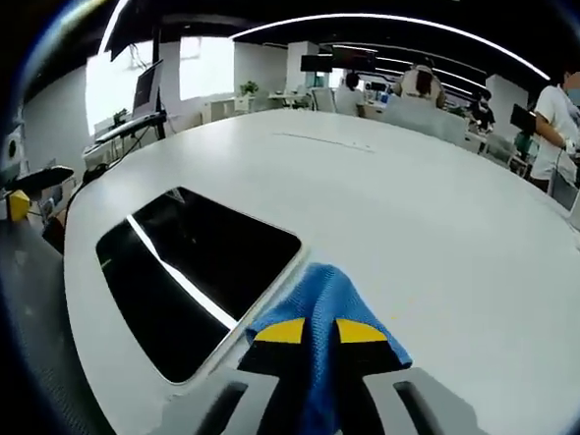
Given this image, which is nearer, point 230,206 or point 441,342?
point 441,342

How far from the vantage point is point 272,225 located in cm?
19.9

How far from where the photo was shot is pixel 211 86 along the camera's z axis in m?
4.24

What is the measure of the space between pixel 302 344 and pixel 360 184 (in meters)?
0.25

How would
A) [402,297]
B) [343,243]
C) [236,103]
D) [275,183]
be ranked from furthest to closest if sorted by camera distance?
1. [236,103]
2. [275,183]
3. [343,243]
4. [402,297]

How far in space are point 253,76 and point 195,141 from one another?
19.584 ft

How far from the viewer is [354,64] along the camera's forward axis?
7.487 ft

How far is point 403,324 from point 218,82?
588.7 centimetres

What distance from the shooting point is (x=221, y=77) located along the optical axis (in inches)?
170.09

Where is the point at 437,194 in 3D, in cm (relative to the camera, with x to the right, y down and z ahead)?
(23.6, -4.0, 27.0)

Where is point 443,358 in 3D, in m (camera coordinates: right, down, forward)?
(0.099, 0.093, 0.083)

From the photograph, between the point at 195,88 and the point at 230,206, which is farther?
the point at 195,88

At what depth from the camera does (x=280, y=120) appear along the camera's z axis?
2.519 ft

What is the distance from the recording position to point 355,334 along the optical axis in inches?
3.22

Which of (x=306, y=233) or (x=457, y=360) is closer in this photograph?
(x=457, y=360)

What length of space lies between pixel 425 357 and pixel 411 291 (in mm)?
57

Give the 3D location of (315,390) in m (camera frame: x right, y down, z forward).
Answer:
(0.010, 0.080, 0.070)

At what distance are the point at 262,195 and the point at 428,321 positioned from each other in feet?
0.73

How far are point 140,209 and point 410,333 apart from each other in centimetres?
33.4

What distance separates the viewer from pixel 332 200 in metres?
0.24

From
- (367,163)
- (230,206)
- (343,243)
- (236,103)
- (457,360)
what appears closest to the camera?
(457,360)

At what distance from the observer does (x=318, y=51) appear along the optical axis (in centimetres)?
536.5

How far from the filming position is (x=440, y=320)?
0.354ft
